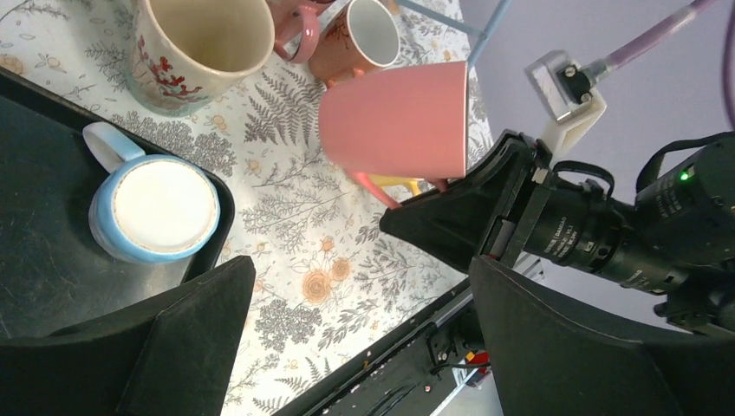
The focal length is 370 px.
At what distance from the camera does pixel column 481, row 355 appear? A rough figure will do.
65 centimeters
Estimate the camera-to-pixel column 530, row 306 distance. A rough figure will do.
9 centimeters
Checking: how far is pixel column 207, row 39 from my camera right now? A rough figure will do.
33 centimeters
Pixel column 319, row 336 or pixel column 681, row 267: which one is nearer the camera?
Pixel column 681, row 267
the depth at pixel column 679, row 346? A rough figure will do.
5 centimeters
